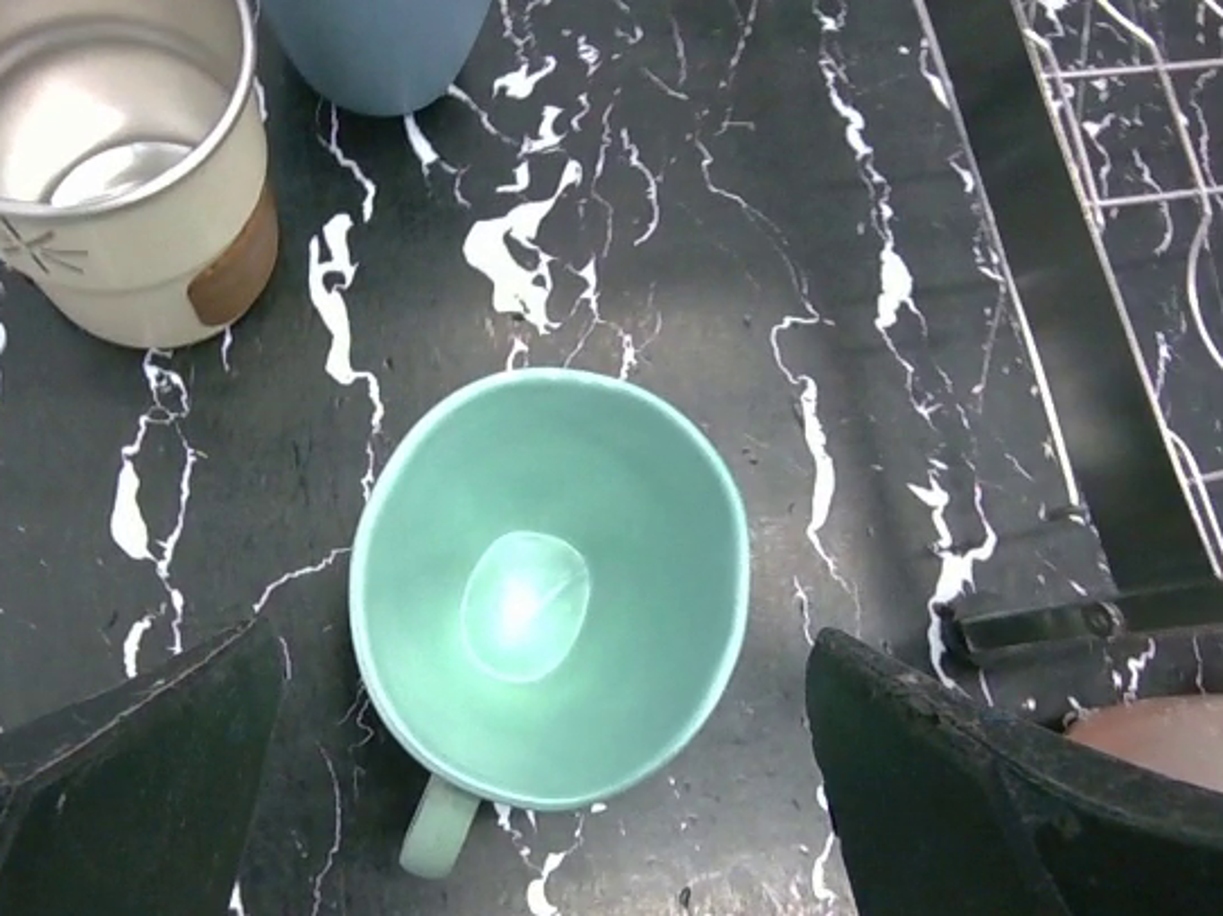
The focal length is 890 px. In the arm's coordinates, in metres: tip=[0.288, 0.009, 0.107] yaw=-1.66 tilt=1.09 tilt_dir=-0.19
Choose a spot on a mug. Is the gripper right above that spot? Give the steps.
Mug: pixel (82, 122)
Where the gripper would land: (481, 674)
Error right in the image ≈ -0.111 m
Error up in the image ≈ 0.142 m
Image right, in the arm's axes = (cos(yaw), sin(yaw)) = (cos(-1.66), sin(-1.66)) = (-0.089, -0.996)
Image up, in the arm's axes = (-sin(yaw), cos(yaw)) = (0.996, -0.089)
Move = error right · image right + error up · image up = -0.111 · (-0.089, -0.996) + 0.142 · (0.996, -0.089) = (0.151, 0.098) m
Goal = tip + move = (0.288, 0.009) + (0.151, 0.098) = (0.439, 0.107) m
Distance to move = √(0.151² + 0.098²) = 0.180 m
Lined up (within 0.02 m)? 0.180 ≥ 0.02, so no
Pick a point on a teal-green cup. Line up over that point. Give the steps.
Teal-green cup: pixel (549, 556)
Where the gripper would land: (481, 674)
Error right in the image ≈ 0.018 m
Error up in the image ≈ 0.034 m
Image right, in the arm's axes = (cos(yaw), sin(yaw)) = (cos(-1.66), sin(-1.66)) = (-0.089, -0.996)
Image up, in the arm's axes = (-sin(yaw), cos(yaw)) = (0.996, -0.089)
Move = error right · image right + error up · image up = 0.018 · (-0.089, -0.996) + 0.034 · (0.996, -0.089) = (0.032, -0.021) m
Goal = tip + move = (0.288, 0.009) + (0.032, -0.021) = (0.320, -0.012) m
Distance to move = √(0.032² + (-0.021)²) = 0.038 m
Lined up before moving (within 0.02 m)? 0.038 ≥ 0.02, so no
